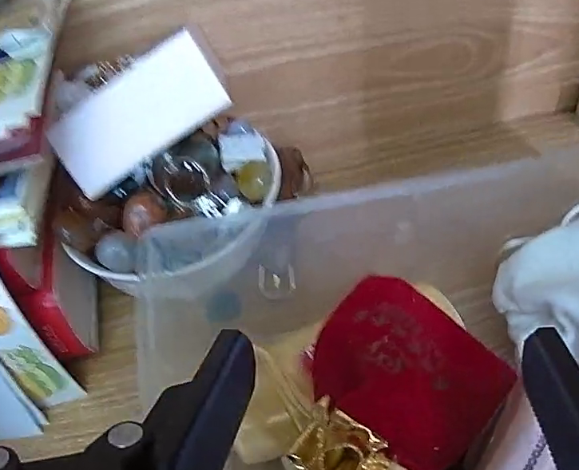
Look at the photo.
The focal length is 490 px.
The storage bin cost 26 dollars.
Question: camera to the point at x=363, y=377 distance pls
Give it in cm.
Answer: 14.8 cm

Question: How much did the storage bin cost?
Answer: 26 dollars

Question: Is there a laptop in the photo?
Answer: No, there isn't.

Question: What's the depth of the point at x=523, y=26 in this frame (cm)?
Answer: 27.5 cm

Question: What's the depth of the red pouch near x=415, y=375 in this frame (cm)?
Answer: 15.1 cm

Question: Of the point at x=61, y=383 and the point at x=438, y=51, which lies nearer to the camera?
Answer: the point at x=61, y=383

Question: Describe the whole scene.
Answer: A clear plastic bin on a wooden surface holds a dark red fabric item, something shiny and gold, and some pale cloth, with dark gripper fingers reaching in from the bottom edge. Behind the bin is a white bowl full of round stones or beads with a white box resting on top. Some colorful printed items, which look like books or cards, are along the left side.

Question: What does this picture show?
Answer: It shows a gripper over a clear plastic bin of fabric items, next to a bowl of beads or stones on a wooden surface.

